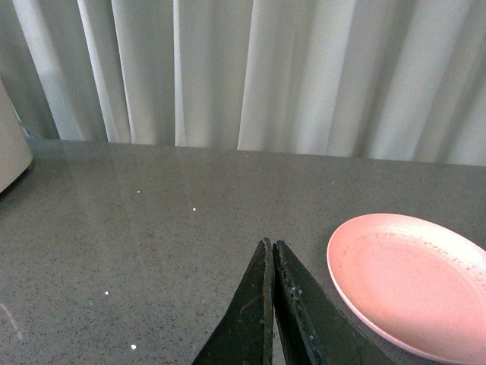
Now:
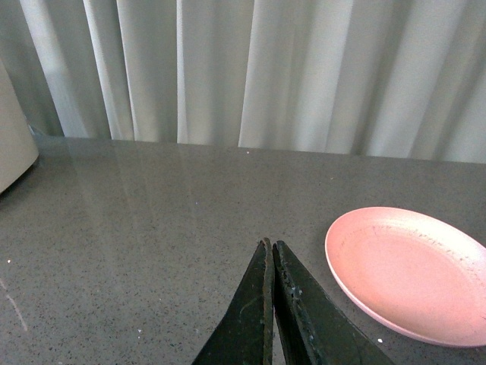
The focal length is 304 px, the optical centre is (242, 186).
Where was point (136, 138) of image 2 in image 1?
[133, 141]
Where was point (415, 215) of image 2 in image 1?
[420, 222]
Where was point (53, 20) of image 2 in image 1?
[46, 21]
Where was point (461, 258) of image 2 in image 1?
[468, 268]
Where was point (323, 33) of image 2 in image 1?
[324, 33]
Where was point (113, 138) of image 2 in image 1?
[109, 141]
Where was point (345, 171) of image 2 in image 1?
[347, 175]
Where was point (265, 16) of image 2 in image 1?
[264, 16]
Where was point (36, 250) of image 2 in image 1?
[28, 260]
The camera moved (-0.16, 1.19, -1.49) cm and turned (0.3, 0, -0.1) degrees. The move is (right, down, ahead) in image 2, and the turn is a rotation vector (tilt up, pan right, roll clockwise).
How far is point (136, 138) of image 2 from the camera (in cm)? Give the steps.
Same point in image 1: (133, 141)
Lens distortion: small
Corrected for the turn = (133, 141) rotated by (-0.3, 0, 0.1) degrees = (133, 142)
Parallax in y = 142 - 138 = 4 px, too small to triangulate
Depth ~ 76.2 cm
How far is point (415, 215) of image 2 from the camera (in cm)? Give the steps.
Same point in image 1: (420, 222)
Lens distortion: small
Corrected for the turn = (420, 222) rotated by (-0.3, 0, 0.1) degrees = (420, 224)
Parallax in y = 224 - 215 = 9 px, too small to triangulate
Depth ~ 46.9 cm
